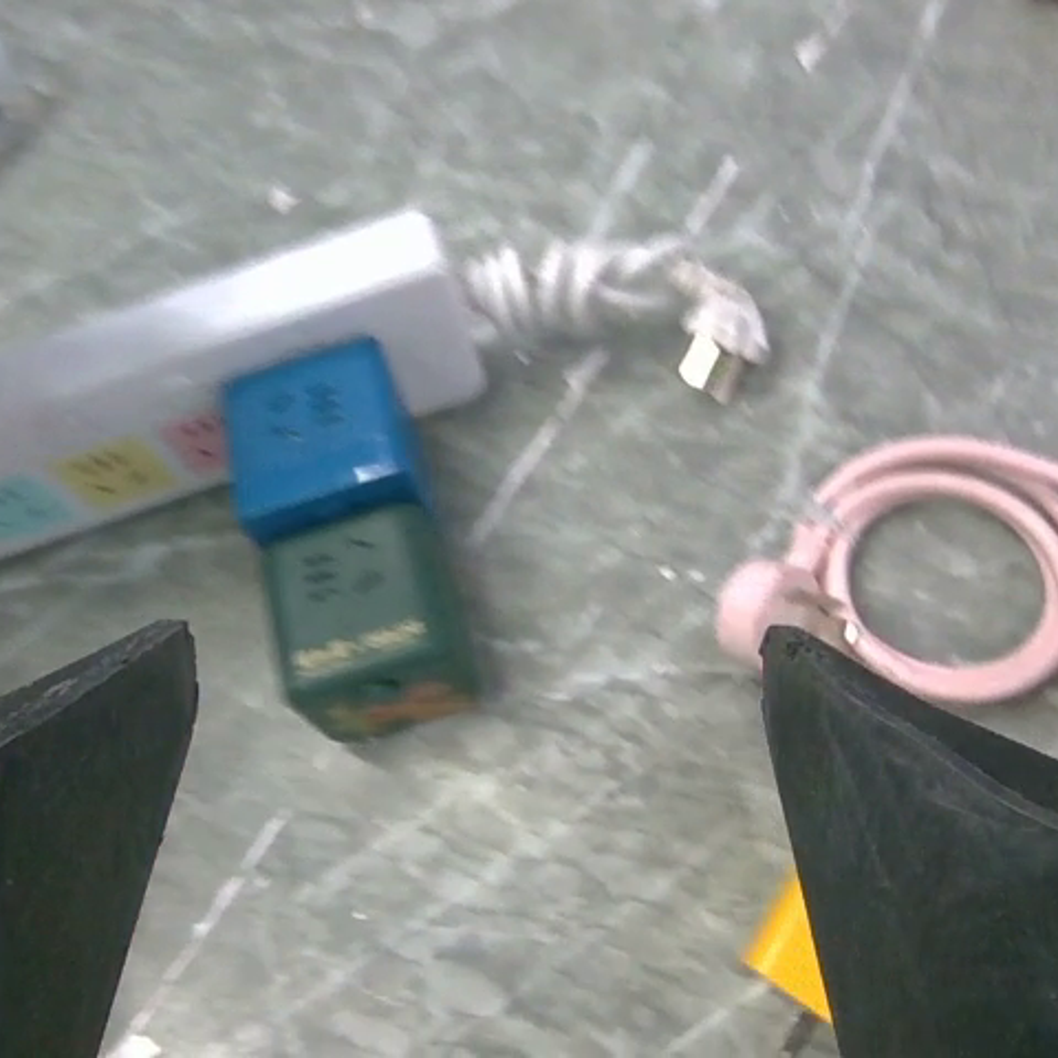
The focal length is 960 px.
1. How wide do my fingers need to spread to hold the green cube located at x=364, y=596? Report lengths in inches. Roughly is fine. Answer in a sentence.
From the image, the width of the green cube located at x=364, y=596 is estimated at 2 inches.
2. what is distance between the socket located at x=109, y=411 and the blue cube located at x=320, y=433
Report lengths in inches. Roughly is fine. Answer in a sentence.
As the crow flies, the socket to the blue cube located at x=320, y=433 is 3 inches.
